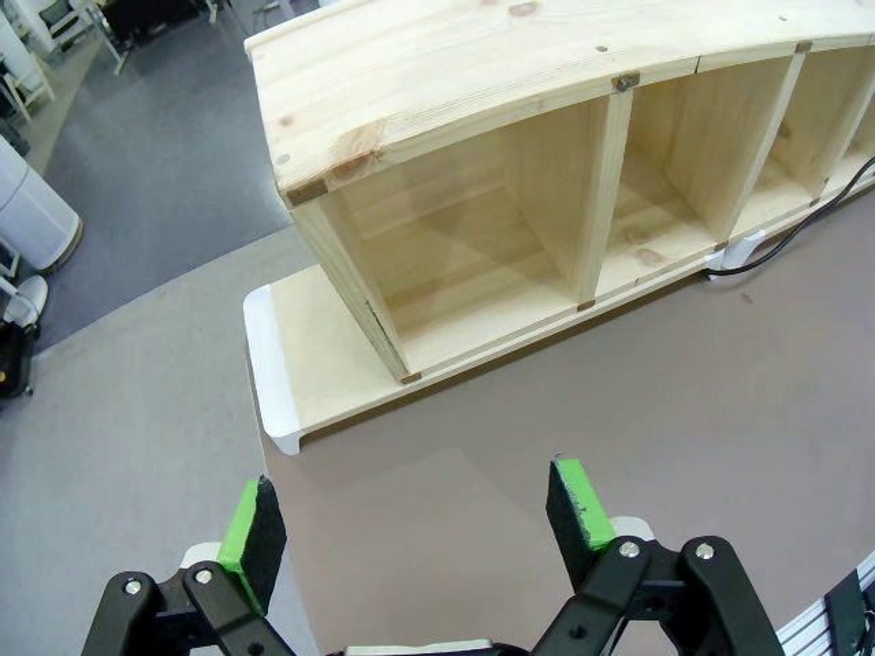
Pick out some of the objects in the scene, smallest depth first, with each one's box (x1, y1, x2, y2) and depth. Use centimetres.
wooden board: [246, 0, 875, 194], 27.7 cm
wooden board: [295, 197, 410, 380], 28.8 cm
wooden board: [503, 94, 632, 302], 39.0 cm
wooden board: [243, 256, 710, 454], 52.6 cm
wooden cubby shelf: [246, 0, 875, 426], 54.9 cm
white trash can: [0, 138, 82, 271], 149.8 cm

